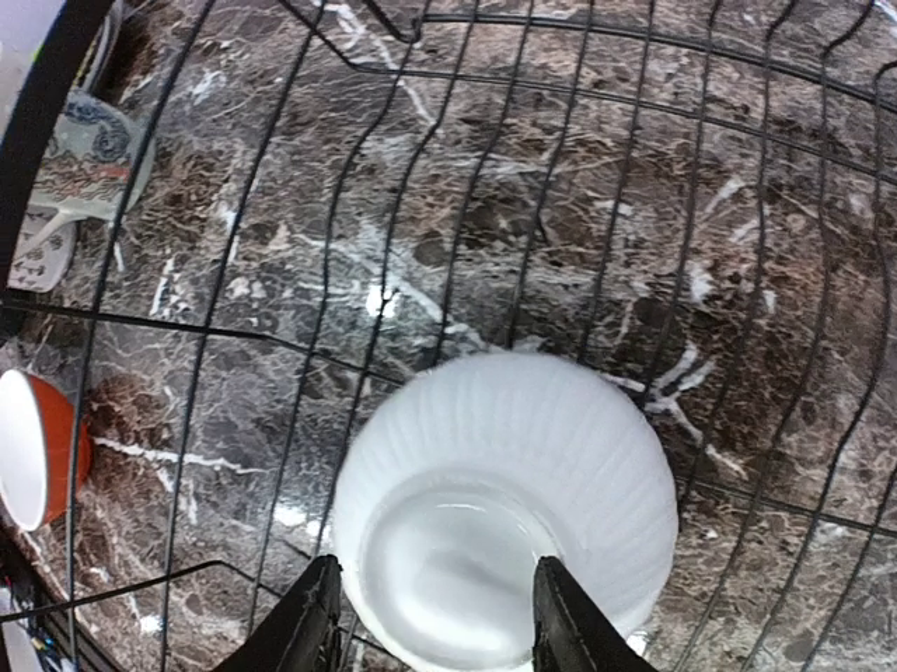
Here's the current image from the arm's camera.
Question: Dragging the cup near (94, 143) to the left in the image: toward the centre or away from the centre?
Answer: away from the centre

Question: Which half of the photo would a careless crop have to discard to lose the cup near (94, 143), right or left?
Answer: left

